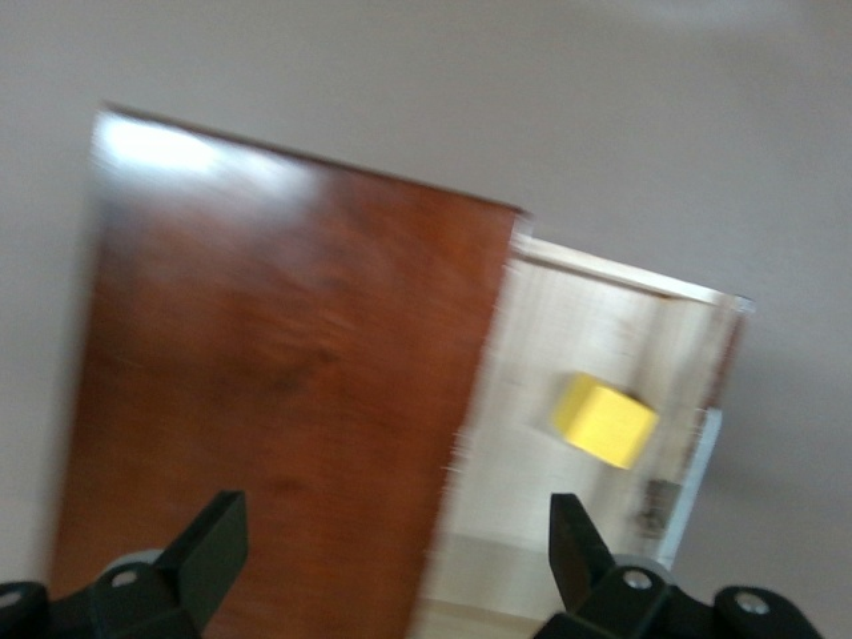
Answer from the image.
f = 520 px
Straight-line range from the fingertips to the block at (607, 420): 0.28 m.
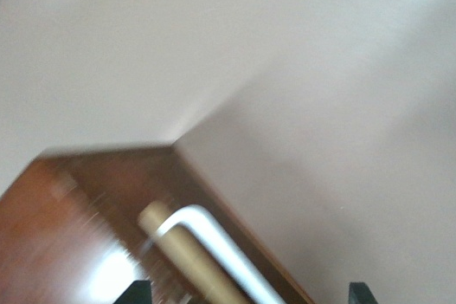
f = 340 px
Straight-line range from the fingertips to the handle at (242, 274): 0.11 m.
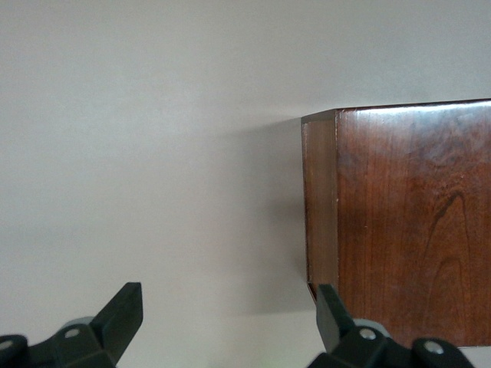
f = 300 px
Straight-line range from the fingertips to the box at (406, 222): 0.31 m.
